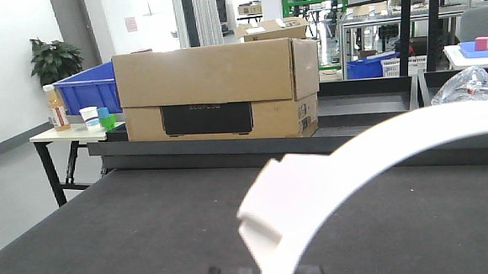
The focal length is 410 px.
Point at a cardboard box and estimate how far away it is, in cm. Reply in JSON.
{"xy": [244, 89], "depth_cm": 97.5}
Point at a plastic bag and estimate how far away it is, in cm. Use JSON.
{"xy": [472, 84], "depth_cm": 99.9}
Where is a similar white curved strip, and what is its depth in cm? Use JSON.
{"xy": [298, 190], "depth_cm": 9.9}
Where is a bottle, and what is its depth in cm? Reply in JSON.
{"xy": [59, 118], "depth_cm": 176.6}
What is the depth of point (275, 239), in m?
0.097
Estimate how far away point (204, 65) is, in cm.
97.6
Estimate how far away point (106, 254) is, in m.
0.764
